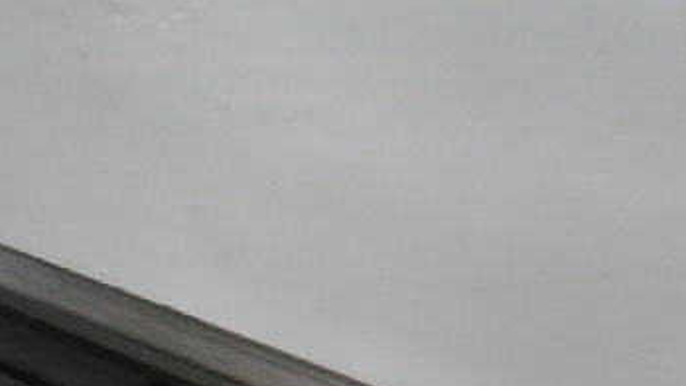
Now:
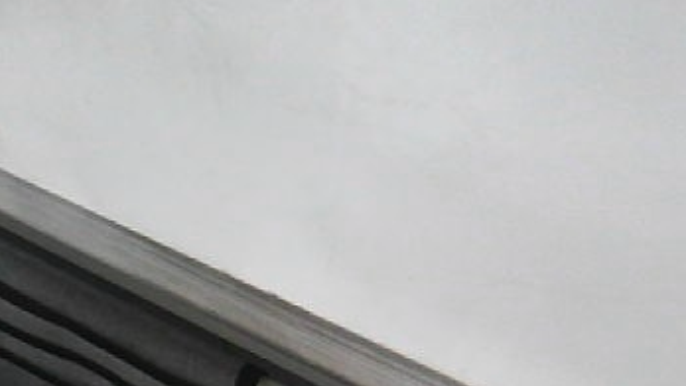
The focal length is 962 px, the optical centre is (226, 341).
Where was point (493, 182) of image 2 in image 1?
[364, 186]
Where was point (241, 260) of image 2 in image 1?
[135, 277]
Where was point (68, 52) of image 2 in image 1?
out of view
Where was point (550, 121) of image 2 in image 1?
[411, 126]
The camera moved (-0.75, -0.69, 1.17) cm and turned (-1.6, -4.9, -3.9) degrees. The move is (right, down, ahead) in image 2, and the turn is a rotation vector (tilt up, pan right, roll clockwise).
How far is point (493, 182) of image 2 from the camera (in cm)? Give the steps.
In image 1: (364, 186)
Lens distortion: small
Without the rotation = (364, 186) rotated by (1.6, 4.9, 3.9) degrees = (462, 168)
Parallax in x = 462 - 493 = -31 px
Pixels from centre = 462 - 226 = 236 px
Depth = (focal length × move right - pixels from centre × move ahead) / parallax = (962 × (-0.75) - 236 × 1.17) / (-31) = (-721.5 - 276.12) / (-31) = -997.62 / (-31) = 32.2 cm
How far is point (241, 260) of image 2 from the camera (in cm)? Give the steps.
In image 1: (135, 277)
Lens distortion: small
Without the rotation = (135, 277) rotated by (1.6, 4.9, 3.9) degrees = (223, 247)
Parallax in x = 223 - 241 = -18 px
Pixels from centre = 223 - 226 = -3 px
Depth = (focal length × move right - pixels from centre × move ahead) / parallax = (962 × (-0.75) - (-3) × 1.17) / (-18) = (-721.5 - (-3.51)) / (-18) = -717.99 / (-18) = 39.9 cm
